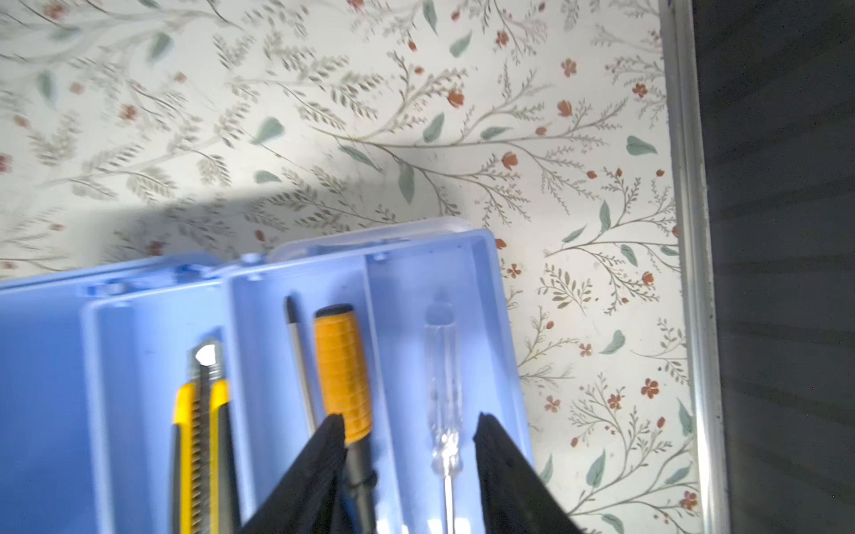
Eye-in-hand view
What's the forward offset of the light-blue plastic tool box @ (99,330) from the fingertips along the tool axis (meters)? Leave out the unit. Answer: 0.065
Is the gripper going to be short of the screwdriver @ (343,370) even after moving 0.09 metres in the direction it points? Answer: no
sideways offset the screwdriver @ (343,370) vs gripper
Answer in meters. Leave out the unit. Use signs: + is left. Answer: 0.029
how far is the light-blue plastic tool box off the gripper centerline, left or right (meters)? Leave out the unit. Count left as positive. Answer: 0.163
